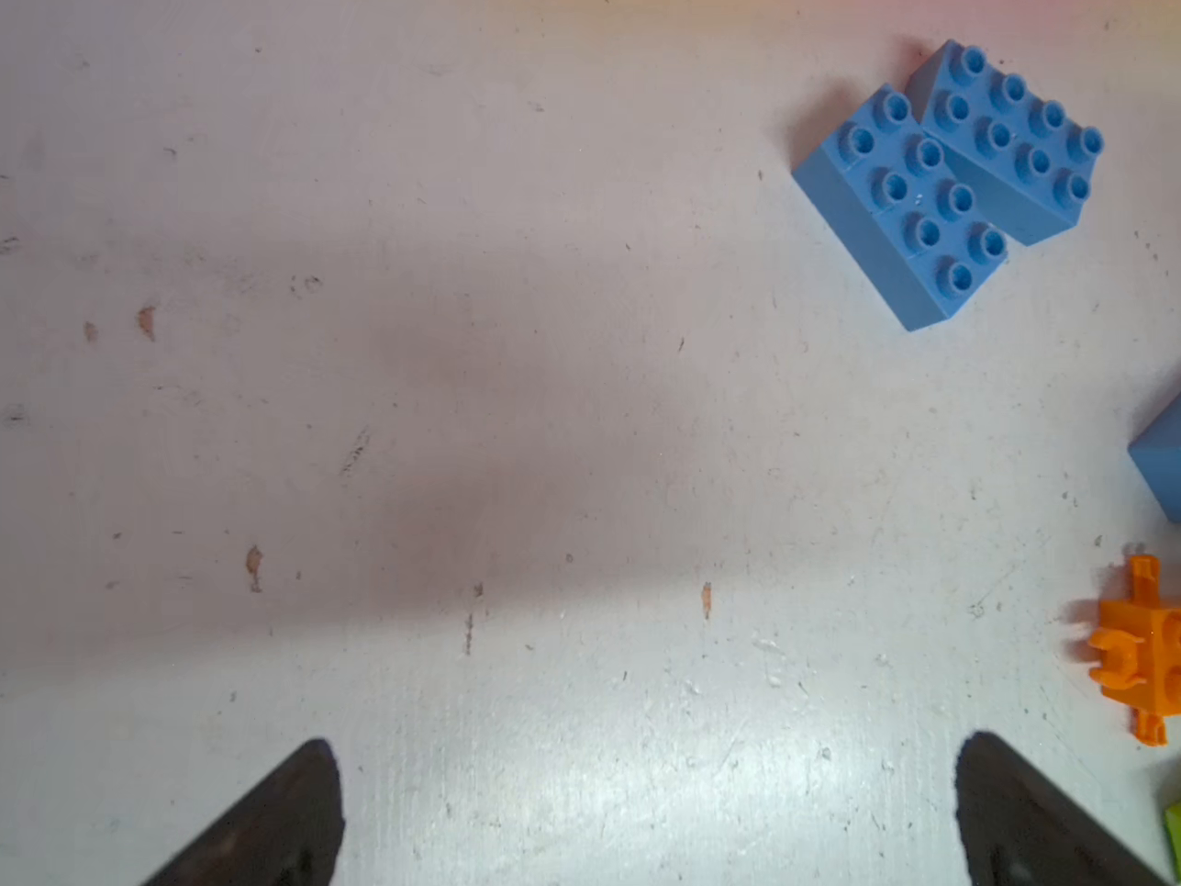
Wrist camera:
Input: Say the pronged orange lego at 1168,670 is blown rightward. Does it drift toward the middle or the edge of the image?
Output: the edge
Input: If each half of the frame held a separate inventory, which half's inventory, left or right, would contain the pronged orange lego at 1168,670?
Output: right
